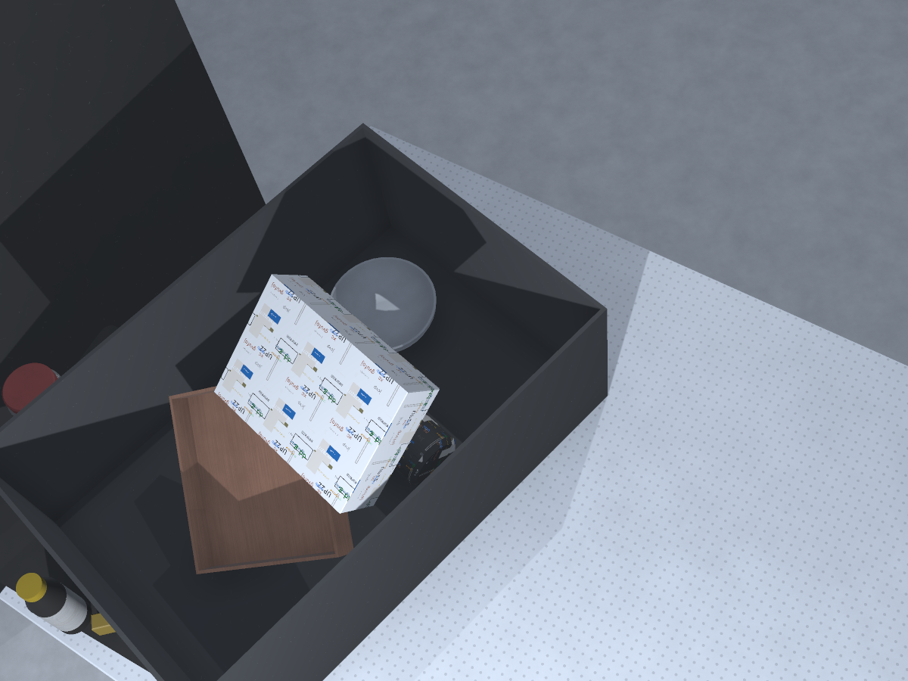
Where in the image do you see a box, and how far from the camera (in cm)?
(324, 391), 122.5 cm

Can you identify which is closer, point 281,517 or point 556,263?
point 281,517

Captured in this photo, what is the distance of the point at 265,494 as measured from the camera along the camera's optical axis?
1379 millimetres

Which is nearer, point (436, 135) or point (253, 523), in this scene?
point (253, 523)

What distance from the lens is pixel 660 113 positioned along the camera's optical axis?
2.592m

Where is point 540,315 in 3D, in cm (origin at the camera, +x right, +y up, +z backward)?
(10.6, 3.1, -143.5)

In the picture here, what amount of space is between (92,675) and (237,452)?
96.6 centimetres

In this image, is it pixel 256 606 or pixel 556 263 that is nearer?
pixel 256 606

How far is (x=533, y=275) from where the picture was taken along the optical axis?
4.465 feet

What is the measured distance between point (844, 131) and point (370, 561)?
1.723 meters

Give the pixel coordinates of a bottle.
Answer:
[54, 603]

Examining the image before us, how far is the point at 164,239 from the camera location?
2.018m

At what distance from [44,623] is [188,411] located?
0.308 metres

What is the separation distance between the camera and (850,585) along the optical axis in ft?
4.351

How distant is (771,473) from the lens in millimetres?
1400

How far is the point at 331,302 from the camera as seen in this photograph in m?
1.277

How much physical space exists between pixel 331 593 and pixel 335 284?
47.9 centimetres

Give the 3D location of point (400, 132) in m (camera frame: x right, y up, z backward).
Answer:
(-0.121, 0.470, -2.651)

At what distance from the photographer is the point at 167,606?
1405 millimetres
